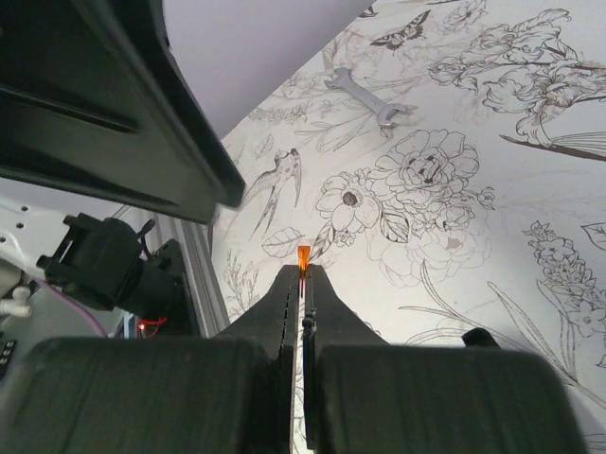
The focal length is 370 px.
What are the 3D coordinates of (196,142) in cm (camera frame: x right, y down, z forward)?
(-3.5, -2.8, 11.9)

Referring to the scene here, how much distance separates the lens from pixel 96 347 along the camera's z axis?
0.034 m

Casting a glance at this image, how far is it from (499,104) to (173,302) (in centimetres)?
42.6

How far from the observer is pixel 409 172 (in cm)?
38.4

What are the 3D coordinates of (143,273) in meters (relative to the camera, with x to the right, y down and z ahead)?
(-0.188, 0.052, 0.428)

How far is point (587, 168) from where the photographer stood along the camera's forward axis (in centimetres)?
28.8

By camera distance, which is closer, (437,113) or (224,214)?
(437,113)

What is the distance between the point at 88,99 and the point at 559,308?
290 mm

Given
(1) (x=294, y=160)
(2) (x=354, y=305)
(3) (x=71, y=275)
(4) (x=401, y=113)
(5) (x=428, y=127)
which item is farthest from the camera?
(1) (x=294, y=160)

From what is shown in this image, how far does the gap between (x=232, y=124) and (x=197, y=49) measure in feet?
0.462

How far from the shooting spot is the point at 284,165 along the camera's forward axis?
50.9 centimetres

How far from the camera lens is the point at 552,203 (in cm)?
28.9

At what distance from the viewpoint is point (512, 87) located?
36.9 centimetres

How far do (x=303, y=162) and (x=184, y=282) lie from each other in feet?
0.720

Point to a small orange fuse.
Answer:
[303,256]

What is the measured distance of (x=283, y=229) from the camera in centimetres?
44.1

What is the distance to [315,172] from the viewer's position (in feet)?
1.529

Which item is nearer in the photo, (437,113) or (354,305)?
(354,305)
